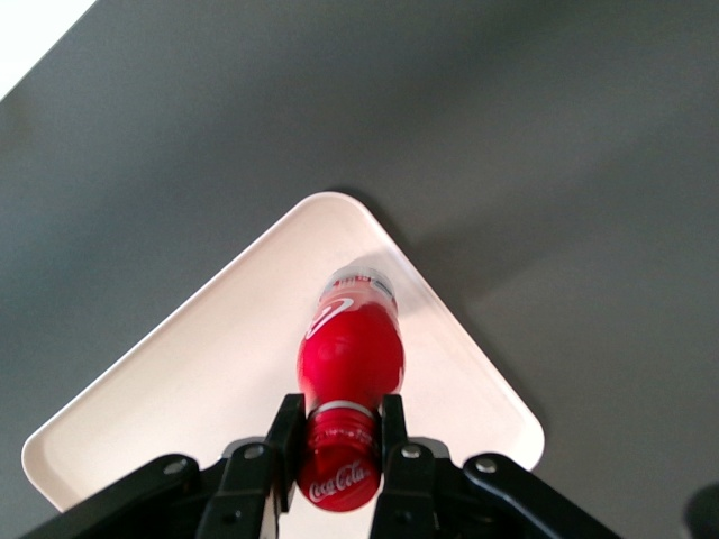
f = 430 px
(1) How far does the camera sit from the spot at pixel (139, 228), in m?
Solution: 0.324
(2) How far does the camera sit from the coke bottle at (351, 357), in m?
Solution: 0.176
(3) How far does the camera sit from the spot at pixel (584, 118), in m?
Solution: 0.284
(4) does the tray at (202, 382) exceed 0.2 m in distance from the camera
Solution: yes
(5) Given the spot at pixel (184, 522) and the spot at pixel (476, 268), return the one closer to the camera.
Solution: spot at pixel (184, 522)
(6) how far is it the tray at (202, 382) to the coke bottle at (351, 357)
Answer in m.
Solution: 0.212
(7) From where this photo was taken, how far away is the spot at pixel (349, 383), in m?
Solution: 0.164
